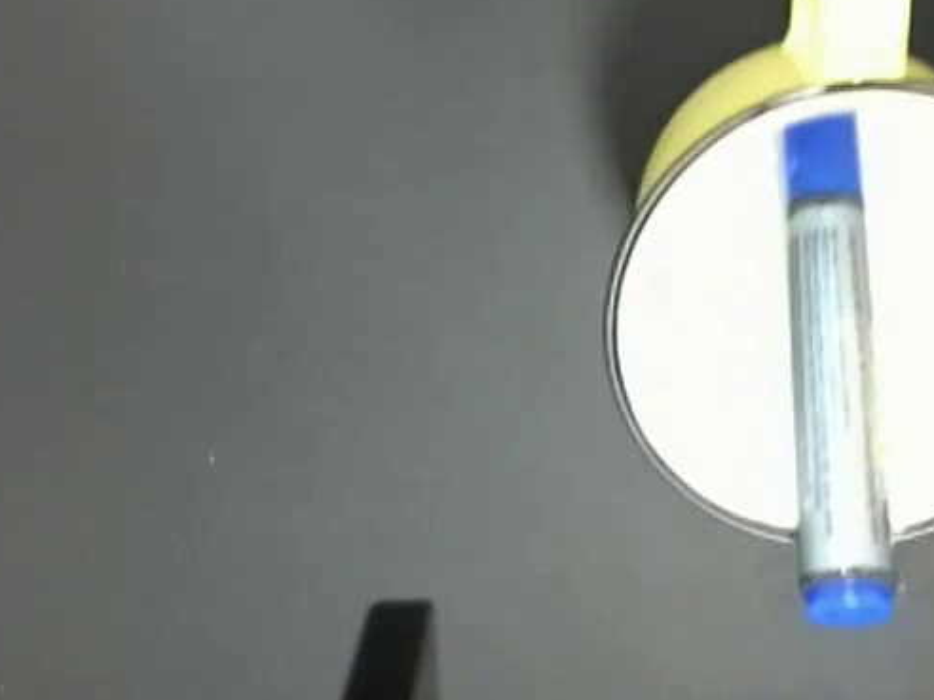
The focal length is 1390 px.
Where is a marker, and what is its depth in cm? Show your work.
Location: (836, 376)
Edge pixels: (808, 124), (850, 627)
Span in pixels = √((850 − 808)² + (627 − 124)²) = 505 px
Actual span ≈ 9.8 cm
Distance from the camera = focal length × actual span / span in pixels = 1390 × 9.8 / 505 = 27.0 cm
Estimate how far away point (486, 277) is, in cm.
36.7
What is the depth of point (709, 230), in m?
0.269
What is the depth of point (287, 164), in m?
0.358
